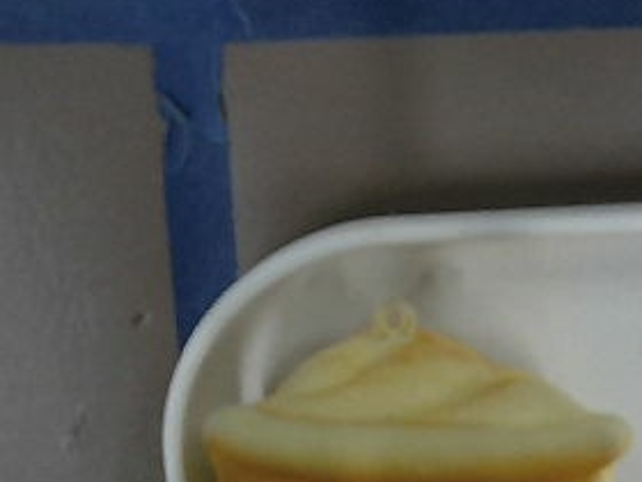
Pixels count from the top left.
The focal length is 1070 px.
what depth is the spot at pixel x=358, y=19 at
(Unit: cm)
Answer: 15 centimetres
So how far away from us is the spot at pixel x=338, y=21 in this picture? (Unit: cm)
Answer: 15 centimetres
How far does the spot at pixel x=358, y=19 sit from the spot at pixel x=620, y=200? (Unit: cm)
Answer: 5 centimetres
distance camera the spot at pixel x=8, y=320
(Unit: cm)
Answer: 16 centimetres
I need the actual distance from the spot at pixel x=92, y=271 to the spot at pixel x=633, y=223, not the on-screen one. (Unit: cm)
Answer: 8 centimetres
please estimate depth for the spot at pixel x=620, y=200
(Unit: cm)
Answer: 16 centimetres
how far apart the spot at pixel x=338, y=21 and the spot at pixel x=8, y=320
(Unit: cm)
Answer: 7 centimetres
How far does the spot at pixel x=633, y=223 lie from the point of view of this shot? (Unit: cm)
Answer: 15 centimetres
